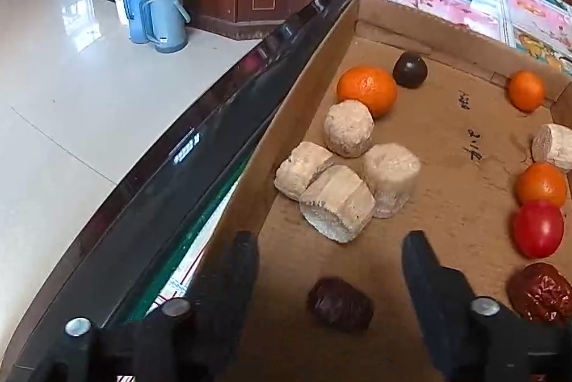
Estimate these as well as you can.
Q: If the cherry tomato at (537, 228) were pushed straight away from the dark date, which way would it move from the camera's view, right or left?
a. right
b. left
A: a. right
Q: Imagine arms parked at each side of the frame. Which arm, left or right, would need to stretch more to reach the shallow cardboard tray at (492, 117)?
a. left
b. right
A: a. left
Q: In a top-bottom mirrored copy of this photo, which side shows the shallow cardboard tray at (492, 117), left or right?
a. left
b. right
A: b. right
Q: If your gaze crosses the photo side to side and lands on the cherry tomato at (537, 228) later than the dark date, which edge is it heading toward, left or right?
a. right
b. left
A: a. right
Q: Rebuilding this photo as paper cutout layers, should the dark round fruit at (409, 70) be placed behind the dark date?
a. no
b. yes
A: b. yes
Q: Dragging the dark round fruit at (409, 70) to the left in the image: toward the centre or away from the centre?
a. toward the centre
b. away from the centre
A: a. toward the centre
